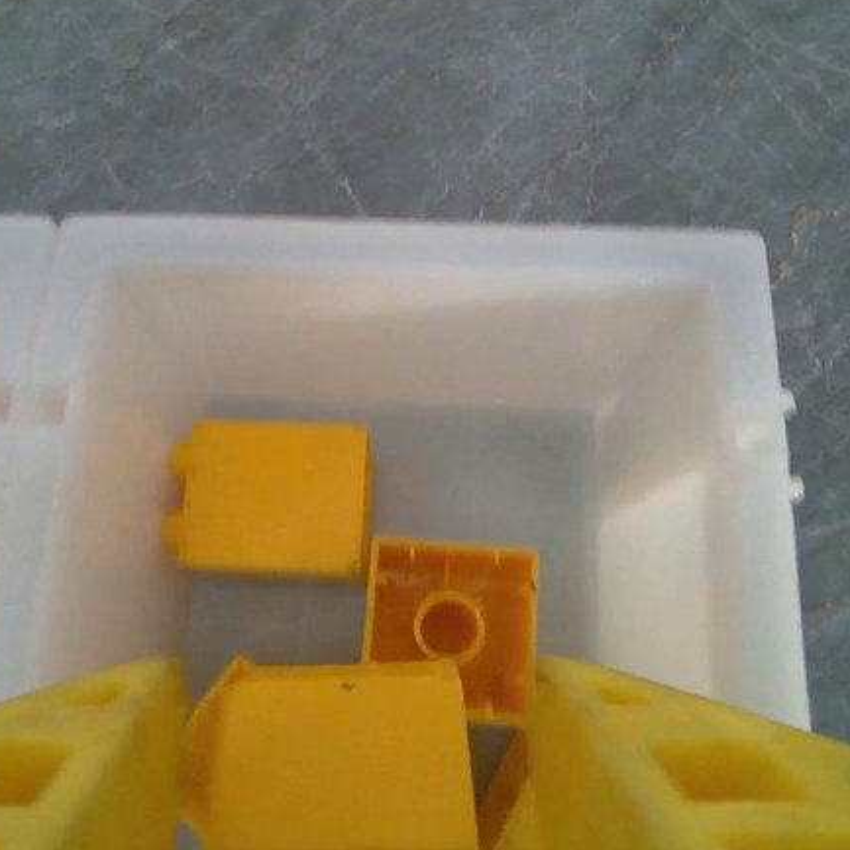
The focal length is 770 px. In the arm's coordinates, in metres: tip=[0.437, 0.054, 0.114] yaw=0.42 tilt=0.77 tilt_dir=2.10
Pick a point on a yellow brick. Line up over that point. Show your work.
Yellow brick: at (334, 756)
Spot straight below the gripper: (373, 688)
Error right in the image ≈ -0.005 m
Error up in the image ≈ -0.009 m
Image right, in the arm's axes = (cos(yaw), sin(yaw)) = (cos(0.42), sin(0.42)) = (0.913, 0.408)
Image up, in the arm's axes = (-sin(yaw), cos(yaw)) = (-0.408, 0.913)
Move = error right * image right + error up * image up = -0.005 * (0.913, 0.408) + (-0.009) * (-0.408, 0.913) = (-0.001, -0.010) m
Goal = tip + move = (0.437, 0.054) + (-0.001, -0.010) = (0.436, 0.044) m
Distance to move = sqrt((-0.001)^2 + (-0.010)^2) = 0.010 m
Lined up already (within 0.02 m)? 0.010 < 0.02, so yes
